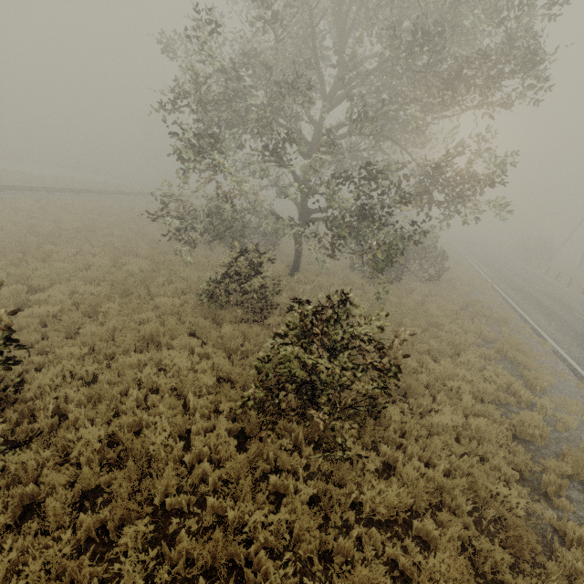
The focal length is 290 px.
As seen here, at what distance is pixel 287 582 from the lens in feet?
12.8

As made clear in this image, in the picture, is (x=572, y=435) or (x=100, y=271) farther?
(x=100, y=271)

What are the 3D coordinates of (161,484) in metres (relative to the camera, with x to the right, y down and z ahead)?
(-2.10, 3.09, 4.67)

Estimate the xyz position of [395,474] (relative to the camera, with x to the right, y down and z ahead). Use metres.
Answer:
(2.03, 3.57, 5.72)

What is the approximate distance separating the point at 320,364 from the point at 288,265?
1215 cm

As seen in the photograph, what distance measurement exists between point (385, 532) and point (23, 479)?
19.0ft

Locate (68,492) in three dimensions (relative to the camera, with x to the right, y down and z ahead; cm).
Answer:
(-352, 316, 461)

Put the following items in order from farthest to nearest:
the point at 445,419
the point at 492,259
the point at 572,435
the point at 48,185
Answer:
the point at 492,259
the point at 48,185
the point at 572,435
the point at 445,419

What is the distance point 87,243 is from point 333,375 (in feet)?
52.3

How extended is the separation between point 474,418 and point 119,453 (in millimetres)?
8110

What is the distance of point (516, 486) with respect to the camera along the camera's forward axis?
19.1ft

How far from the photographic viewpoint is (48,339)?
7480 millimetres

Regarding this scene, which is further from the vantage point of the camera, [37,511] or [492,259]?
[492,259]

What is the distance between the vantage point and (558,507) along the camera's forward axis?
5.58 m

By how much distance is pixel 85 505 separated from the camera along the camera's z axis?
449cm

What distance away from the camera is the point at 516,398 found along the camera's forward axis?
8.73m

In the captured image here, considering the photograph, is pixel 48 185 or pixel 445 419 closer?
pixel 445 419

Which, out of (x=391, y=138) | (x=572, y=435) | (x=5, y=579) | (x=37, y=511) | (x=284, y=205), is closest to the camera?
(x=5, y=579)

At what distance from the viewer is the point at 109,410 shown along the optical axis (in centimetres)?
590

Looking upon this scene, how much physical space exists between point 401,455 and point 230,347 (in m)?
5.13

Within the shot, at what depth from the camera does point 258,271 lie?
10250 millimetres

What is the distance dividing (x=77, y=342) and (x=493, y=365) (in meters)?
12.8
